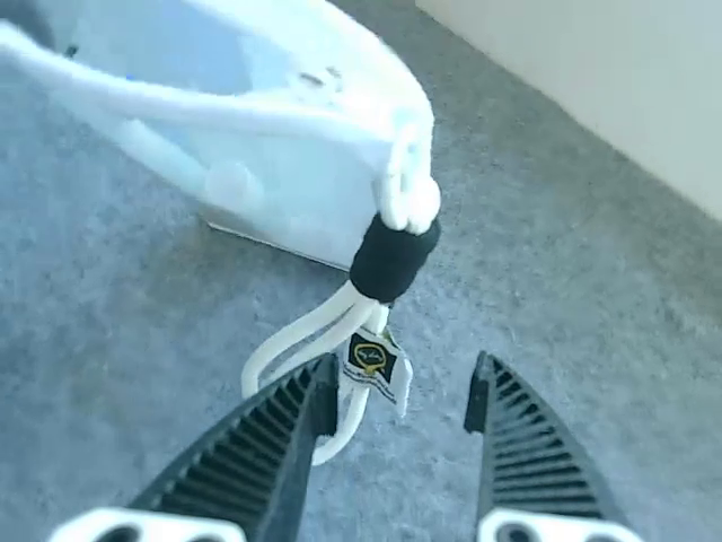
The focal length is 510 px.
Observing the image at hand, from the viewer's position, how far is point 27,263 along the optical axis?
0.274 metres

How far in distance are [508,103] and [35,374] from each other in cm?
41.9

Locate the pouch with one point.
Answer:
(282, 137)

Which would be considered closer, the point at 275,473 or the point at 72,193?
the point at 275,473

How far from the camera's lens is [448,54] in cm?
51.4

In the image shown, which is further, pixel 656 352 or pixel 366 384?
pixel 656 352

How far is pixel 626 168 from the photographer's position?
438 millimetres

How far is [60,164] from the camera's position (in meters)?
0.324

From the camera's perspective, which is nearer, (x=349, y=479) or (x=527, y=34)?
(x=349, y=479)

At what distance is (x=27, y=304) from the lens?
0.259 metres

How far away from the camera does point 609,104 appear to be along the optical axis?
0.453m

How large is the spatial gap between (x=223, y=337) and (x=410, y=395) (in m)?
0.102

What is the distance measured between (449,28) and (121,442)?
1.675 feet

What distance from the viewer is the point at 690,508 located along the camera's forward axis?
25.0 cm

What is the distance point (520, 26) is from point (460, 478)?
430 millimetres

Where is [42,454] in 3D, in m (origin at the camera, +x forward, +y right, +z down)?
(0.216, -0.141, 0.078)

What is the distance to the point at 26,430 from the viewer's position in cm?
22.1

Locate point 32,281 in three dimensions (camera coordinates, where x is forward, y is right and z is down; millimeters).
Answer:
(268, -180, 5)
